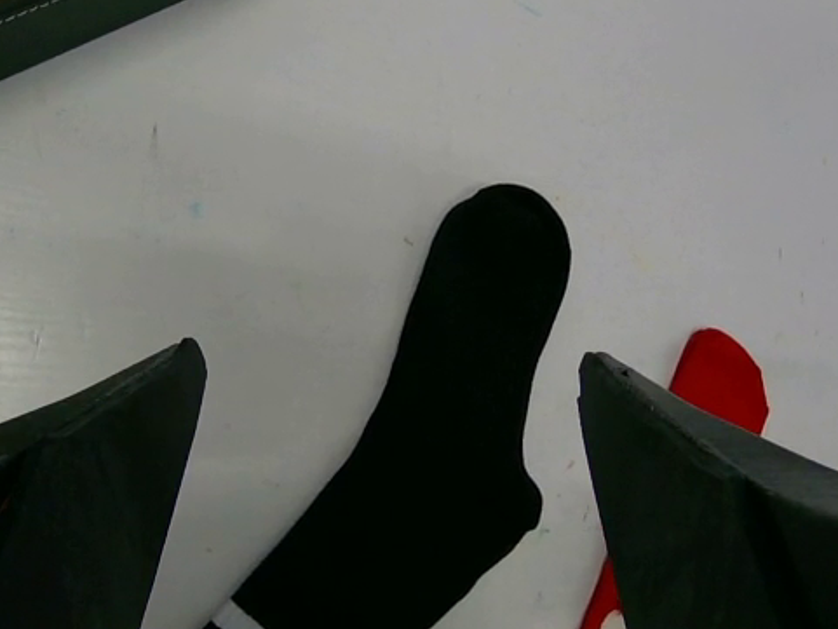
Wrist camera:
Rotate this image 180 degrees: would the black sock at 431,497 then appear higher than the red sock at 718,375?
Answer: Yes.
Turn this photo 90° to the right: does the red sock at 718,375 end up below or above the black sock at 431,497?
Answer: Below.
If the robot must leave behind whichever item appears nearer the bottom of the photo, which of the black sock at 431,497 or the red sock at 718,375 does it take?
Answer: The red sock.
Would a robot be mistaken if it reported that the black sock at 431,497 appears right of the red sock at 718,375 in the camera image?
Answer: Yes.
